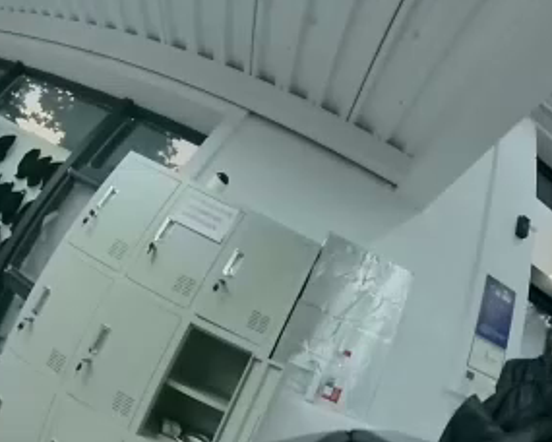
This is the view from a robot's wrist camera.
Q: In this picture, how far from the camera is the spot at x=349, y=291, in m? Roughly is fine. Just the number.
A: 1.13
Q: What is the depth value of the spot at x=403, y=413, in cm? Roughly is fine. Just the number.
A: 120
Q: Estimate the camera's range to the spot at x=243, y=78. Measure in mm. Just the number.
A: 2055
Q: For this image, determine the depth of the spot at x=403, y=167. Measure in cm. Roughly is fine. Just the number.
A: 184
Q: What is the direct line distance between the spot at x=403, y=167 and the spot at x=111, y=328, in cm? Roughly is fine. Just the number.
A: 182
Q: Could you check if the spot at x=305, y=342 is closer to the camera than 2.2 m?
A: yes
